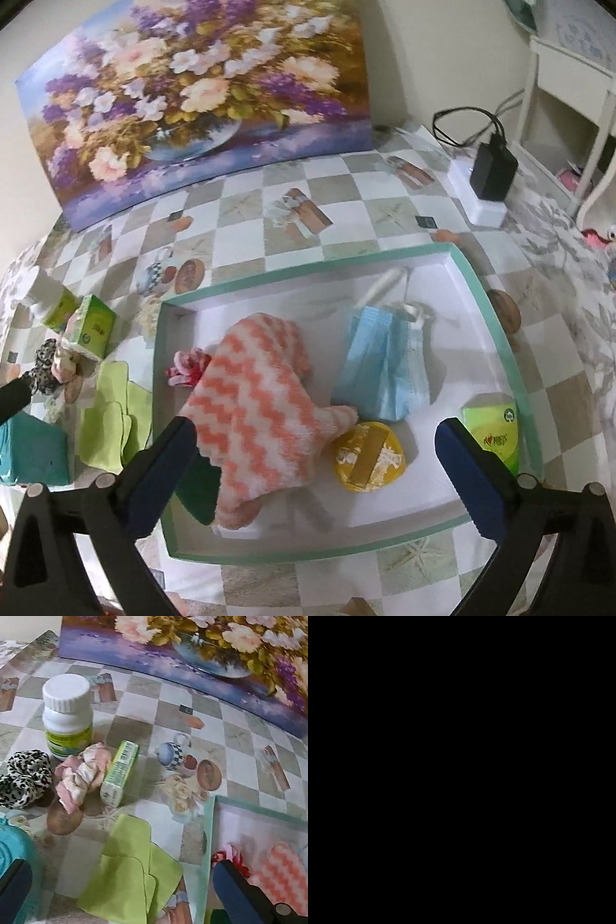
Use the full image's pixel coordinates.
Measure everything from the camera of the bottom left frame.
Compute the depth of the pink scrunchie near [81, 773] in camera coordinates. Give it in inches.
approx. 9.2 inches
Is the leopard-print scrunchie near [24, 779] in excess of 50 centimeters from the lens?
no
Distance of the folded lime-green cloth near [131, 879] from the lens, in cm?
approx. 21.4 centimeters
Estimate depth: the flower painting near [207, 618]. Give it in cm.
approx. 35.6 centimeters
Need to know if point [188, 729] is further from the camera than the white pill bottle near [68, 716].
yes
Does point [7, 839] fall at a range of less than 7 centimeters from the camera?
no
